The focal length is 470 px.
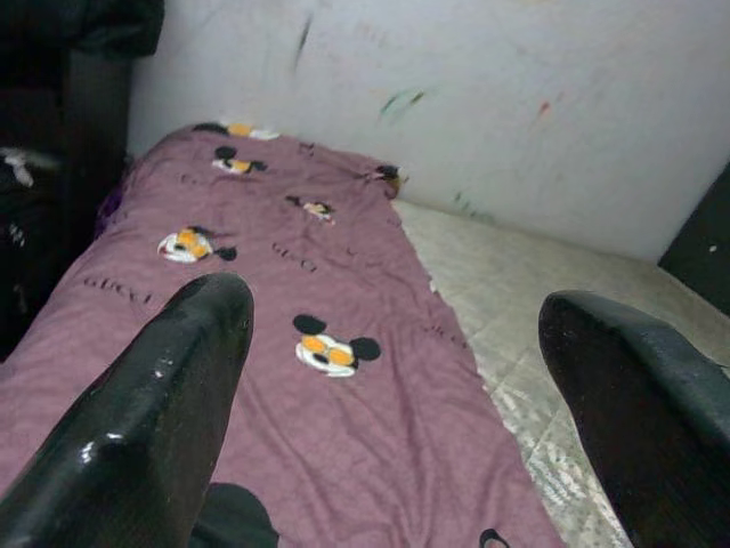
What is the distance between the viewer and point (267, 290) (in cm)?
77.7

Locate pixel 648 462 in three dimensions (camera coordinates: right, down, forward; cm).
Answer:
(4.1, 2.8, 6.8)

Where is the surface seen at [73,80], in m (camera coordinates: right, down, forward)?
(-0.556, -0.366, 0.877)

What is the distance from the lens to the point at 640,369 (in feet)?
0.228

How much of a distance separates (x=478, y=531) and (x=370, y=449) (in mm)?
145

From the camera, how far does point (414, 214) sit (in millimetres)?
1398

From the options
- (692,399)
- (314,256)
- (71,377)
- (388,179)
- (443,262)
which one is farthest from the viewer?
(388,179)

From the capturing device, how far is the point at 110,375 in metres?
0.064

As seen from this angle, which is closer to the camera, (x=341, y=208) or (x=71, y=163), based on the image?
(x=71, y=163)

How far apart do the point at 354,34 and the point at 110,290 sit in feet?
3.026

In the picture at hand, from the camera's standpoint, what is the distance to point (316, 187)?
46.86 inches

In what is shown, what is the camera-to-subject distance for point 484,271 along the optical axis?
1.192m

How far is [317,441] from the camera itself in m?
0.542

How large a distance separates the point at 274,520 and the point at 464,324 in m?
0.569

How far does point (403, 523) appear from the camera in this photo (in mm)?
477

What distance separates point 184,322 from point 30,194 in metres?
1.077

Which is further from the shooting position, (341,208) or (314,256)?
(341,208)

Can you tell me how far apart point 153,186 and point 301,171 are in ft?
1.263

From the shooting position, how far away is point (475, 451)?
1.945 feet

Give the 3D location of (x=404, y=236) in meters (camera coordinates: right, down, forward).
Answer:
(0.090, -0.092, 1.157)

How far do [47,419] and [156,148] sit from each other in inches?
33.08

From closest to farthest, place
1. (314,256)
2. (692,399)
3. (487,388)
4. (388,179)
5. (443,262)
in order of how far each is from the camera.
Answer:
(692,399)
(487,388)
(314,256)
(443,262)
(388,179)

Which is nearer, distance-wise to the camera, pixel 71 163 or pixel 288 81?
pixel 71 163
